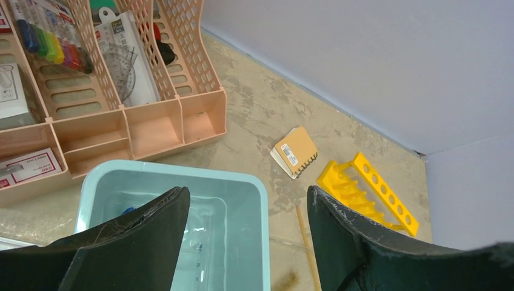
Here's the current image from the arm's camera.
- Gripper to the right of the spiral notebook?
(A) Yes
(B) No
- (B) No
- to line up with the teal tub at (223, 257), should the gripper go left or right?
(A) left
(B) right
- (A) left
